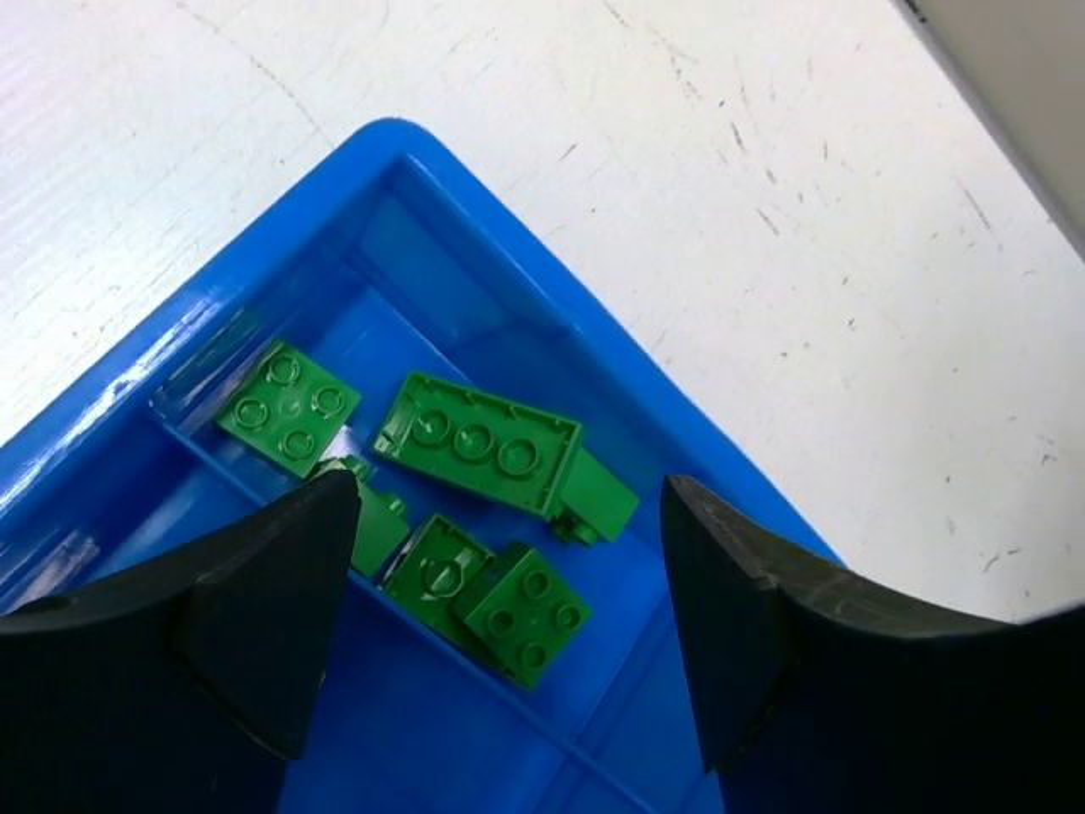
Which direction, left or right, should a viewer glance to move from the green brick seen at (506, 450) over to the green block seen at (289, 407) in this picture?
left
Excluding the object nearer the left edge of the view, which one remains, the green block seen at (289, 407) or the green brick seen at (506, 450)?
the green brick
